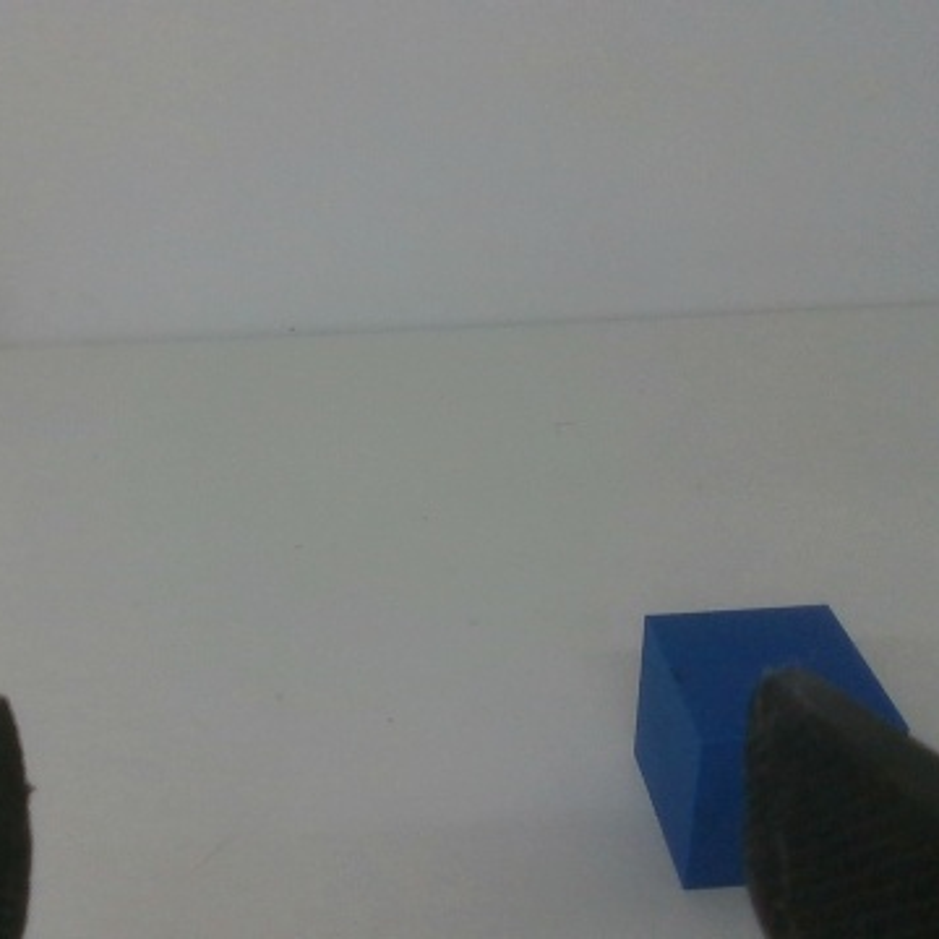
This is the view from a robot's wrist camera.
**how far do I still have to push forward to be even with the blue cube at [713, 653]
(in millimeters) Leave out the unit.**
166

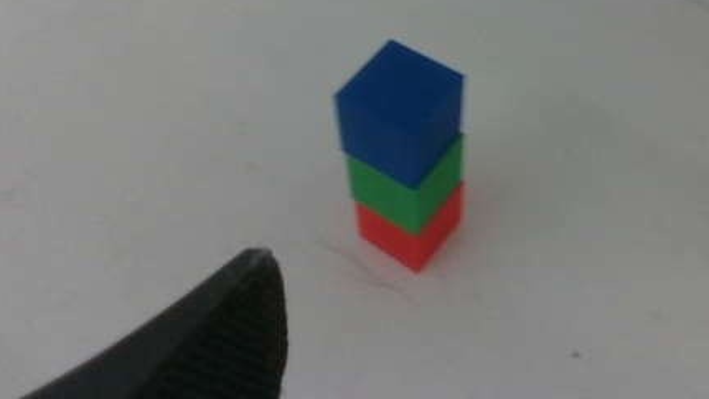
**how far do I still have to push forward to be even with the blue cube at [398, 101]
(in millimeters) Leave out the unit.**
264

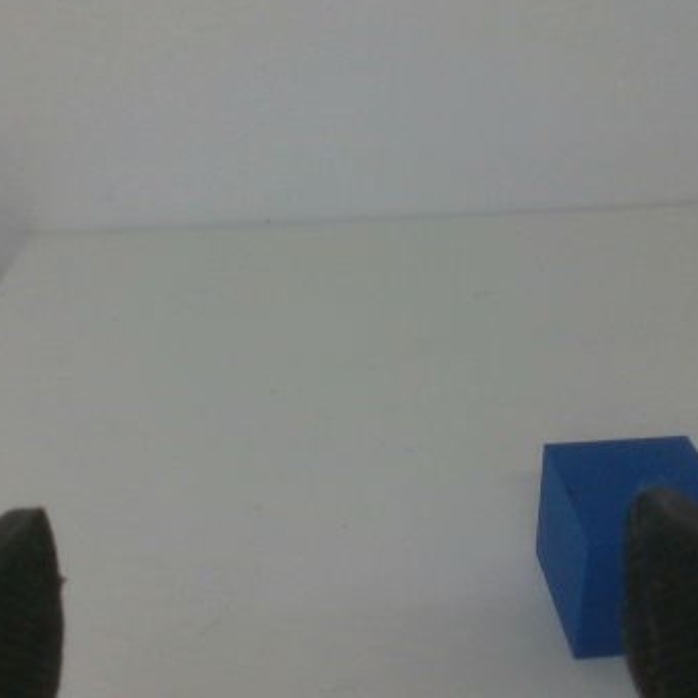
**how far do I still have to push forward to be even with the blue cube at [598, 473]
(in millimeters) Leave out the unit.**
166

